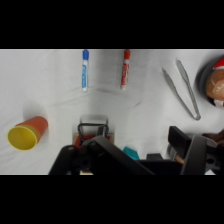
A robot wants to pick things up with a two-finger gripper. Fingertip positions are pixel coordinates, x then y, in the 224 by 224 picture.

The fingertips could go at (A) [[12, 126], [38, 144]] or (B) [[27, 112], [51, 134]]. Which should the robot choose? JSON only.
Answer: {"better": "A", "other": "slips"}

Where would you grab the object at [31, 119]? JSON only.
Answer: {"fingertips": [[15, 123], [39, 143]]}

